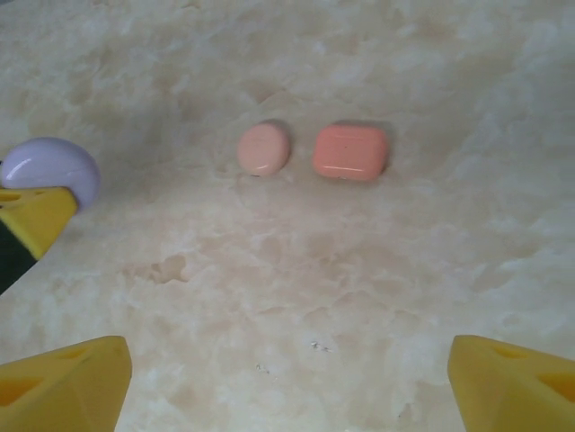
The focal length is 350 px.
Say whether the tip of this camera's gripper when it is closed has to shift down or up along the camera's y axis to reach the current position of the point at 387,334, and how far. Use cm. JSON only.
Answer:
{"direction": "down", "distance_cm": 5.0}

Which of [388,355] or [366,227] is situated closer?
[388,355]

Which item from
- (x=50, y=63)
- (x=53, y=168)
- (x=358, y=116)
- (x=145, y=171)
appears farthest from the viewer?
(x=50, y=63)

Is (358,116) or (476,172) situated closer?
(476,172)

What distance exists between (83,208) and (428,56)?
11.59 inches

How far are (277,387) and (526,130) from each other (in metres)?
0.275

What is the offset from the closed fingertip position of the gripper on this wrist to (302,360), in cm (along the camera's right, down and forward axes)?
(1.1, 7.6, 18.5)

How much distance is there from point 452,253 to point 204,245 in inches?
8.40

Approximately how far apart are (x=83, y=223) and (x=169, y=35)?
0.790 feet

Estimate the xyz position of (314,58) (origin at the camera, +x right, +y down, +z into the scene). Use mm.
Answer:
(26, -155, 339)

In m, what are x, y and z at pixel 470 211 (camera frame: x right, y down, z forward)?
(0.136, -0.007, 0.262)

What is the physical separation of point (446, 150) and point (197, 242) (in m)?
0.233

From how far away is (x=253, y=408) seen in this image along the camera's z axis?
0.283m

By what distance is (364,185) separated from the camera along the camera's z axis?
0.966 feet

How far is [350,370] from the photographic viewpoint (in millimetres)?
265

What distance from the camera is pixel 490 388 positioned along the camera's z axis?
0.250 feet

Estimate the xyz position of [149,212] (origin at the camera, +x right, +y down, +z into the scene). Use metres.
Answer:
(-0.143, -0.007, 0.365)

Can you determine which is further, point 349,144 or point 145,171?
point 145,171

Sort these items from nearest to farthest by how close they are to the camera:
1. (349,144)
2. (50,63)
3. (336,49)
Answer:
(349,144)
(336,49)
(50,63)

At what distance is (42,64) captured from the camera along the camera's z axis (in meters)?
0.489

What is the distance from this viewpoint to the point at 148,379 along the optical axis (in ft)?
1.053

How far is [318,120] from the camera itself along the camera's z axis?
32.3cm

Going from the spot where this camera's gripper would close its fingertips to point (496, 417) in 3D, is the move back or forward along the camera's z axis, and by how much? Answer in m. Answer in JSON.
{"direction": "back", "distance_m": 0.019}

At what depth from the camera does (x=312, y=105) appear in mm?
329

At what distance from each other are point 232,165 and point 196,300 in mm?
131

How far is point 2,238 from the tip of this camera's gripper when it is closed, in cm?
17.1

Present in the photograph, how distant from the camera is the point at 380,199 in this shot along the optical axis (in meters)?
0.287
